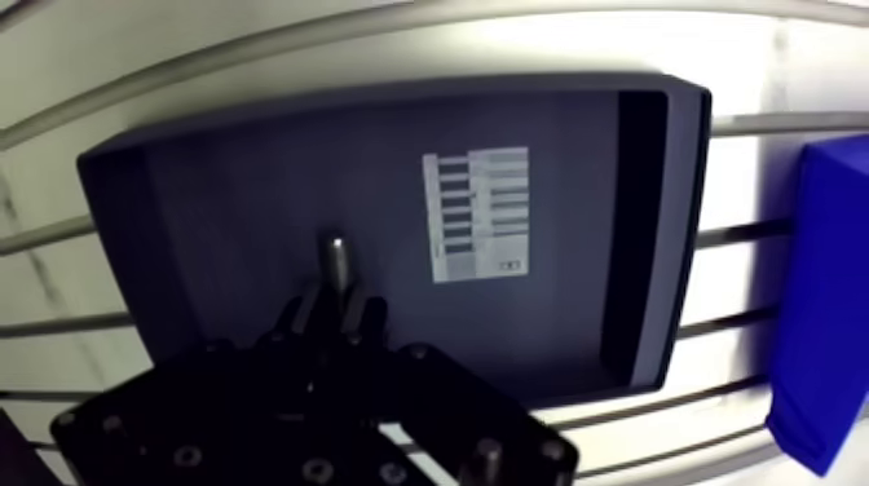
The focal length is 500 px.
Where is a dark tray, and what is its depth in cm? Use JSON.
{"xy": [219, 188], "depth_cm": 16.8}
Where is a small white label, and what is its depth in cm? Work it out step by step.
Location: (477, 198)
Endpoints: (428, 218), (529, 210)
Size in the image = √((529 − 428)² + (218 − 210)²) = 101 px
Physical size ≈ 3.6 cm
Distance = focal length × physical size ÷ size in the image = 500 × 3.6 ÷ 101 = 17.8 cm
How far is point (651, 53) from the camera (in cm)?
15.2
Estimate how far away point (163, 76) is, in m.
0.16
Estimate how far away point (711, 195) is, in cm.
17.9
